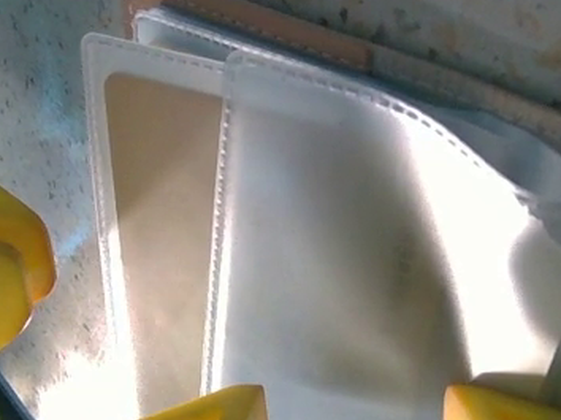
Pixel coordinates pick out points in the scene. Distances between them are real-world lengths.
Pixel column 295, row 24 to pixel column 457, row 227, how far? No need to be exact. Answer in a sentence.
The distance of pixel column 295, row 24 from pixel column 457, row 227 is about 40 millimeters.
Which object, pixel column 64, row 244 or pixel column 3, row 385, has more distance to the camera? Answer in a sentence.
Given pixel column 64, row 244 and pixel column 3, row 385, the farther one from the lens is pixel column 3, row 385.
What is the true 3D distance from pixel column 64, row 244 to pixel column 400, row 186? No need to be exact. Answer in a sentence.
As the crow flies, pixel column 64, row 244 to pixel column 400, row 186 is 154 millimeters.
When you look at this picture and think about how far things are from the camera, which would you say is nearer, pixel column 320, row 322 or pixel column 400, row 186? Answer in a sentence.
For pixel column 320, row 322 versus pixel column 400, row 186, closer to the camera is pixel column 400, row 186.
Range to pixel column 457, row 227? No need to be exact. Answer in a sentence.
Along the camera's viewing axis, pixel column 457, row 227 is 76 millimeters out.
Distance of pixel column 248, row 72 from the lens? No need to be exact. Answer in a sentence.
The depth at pixel column 248, row 72 is 90 millimeters.
Depth of pixel column 295, row 24 from the viewer? No need to be exact. Answer in a sentence.
The distance from the camera to pixel column 295, row 24 is 93 millimeters.
